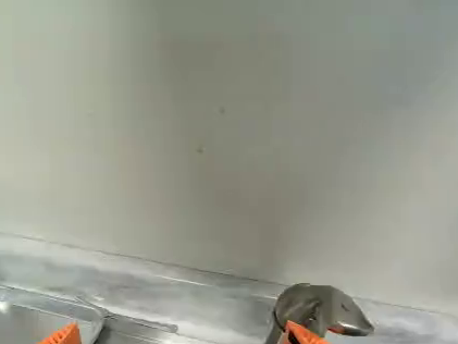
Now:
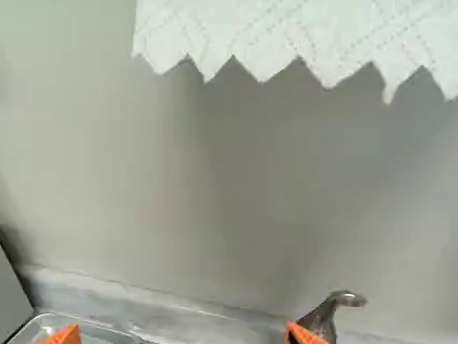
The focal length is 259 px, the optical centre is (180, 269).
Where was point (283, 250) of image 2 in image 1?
[270, 199]
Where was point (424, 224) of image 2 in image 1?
[456, 156]
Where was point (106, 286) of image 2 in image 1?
[60, 252]
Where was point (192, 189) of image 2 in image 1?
[147, 116]
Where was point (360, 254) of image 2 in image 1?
[368, 200]
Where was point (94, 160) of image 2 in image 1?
[12, 78]
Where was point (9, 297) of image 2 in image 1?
out of view
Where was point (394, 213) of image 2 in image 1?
[418, 141]
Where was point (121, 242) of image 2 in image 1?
[69, 195]
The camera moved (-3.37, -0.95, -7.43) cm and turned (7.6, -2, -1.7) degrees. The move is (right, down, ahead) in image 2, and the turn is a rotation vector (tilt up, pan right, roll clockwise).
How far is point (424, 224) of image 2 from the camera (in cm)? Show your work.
Same point in image 1: (456, 156)
Lens distortion: too large to triangulate
Estimated depth ≈ 28.4 cm
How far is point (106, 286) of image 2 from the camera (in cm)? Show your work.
Same point in image 1: (60, 252)
Lens distortion: small
Corrected for the turn = (60, 252) rotated by (-7.6, 2, 1.7) degrees = (71, 283)
Disparity in x = 71 - 106 = -35 px
Pixels from centre = 71 - 180 = -109 px
Depth = (focal length * move right - pixels from centre * move ahead) / disparity = (259 * (-3.37) - (-109) * (-7.43)) / (-35) = (-872.83 - 809.87) / (-35) = -1682.7 / (-35) = 48.1 cm
